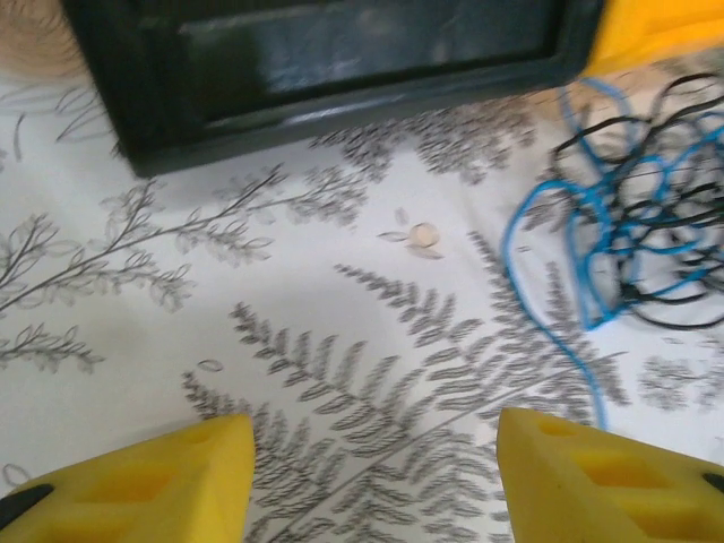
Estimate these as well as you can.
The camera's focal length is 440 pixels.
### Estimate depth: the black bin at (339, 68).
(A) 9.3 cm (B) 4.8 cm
A

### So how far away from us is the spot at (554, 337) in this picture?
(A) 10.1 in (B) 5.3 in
B

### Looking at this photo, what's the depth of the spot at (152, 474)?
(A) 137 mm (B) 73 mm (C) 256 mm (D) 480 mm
B

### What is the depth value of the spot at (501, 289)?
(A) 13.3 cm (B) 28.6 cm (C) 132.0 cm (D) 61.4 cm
A

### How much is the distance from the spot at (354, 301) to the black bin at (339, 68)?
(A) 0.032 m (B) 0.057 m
B

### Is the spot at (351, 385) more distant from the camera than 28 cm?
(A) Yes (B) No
B

